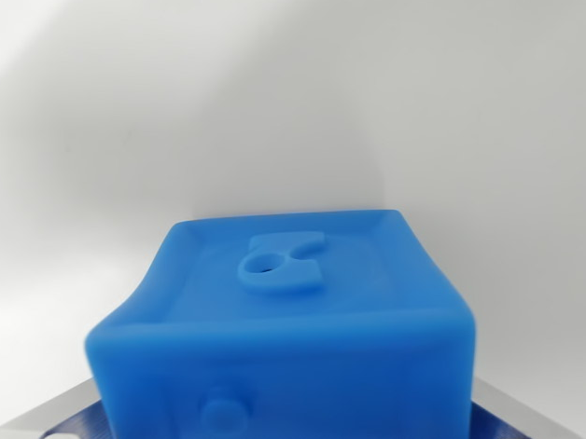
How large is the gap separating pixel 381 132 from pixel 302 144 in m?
0.018

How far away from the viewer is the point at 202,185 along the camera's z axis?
0.371ft

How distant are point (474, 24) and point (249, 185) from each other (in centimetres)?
6.1

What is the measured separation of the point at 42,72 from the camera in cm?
10.6

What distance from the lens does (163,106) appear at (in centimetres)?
10.8

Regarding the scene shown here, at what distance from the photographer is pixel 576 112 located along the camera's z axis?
0.107 m

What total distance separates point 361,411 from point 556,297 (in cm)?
7.5

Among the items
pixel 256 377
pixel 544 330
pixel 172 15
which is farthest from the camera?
pixel 544 330

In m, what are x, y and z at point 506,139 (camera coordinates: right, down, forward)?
(0.049, -0.019, 0.109)

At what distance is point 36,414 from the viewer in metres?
0.082

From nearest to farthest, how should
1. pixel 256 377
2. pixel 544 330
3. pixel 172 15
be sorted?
pixel 256 377, pixel 172 15, pixel 544 330

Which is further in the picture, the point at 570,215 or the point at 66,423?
the point at 570,215

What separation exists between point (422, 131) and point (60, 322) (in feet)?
0.337

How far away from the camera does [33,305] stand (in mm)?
123

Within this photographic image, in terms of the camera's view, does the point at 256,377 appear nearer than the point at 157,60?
Yes

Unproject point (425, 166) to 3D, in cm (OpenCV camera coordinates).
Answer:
(3.1, -1.3, 11.1)

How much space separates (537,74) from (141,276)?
10.5 centimetres

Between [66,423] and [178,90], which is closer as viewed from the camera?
[66,423]

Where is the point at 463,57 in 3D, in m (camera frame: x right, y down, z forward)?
(0.037, -0.036, 0.104)

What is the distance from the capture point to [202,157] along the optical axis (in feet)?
0.364

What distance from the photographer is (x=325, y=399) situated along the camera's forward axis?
0.071 meters

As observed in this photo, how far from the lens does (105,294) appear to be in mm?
122

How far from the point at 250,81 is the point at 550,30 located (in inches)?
2.59
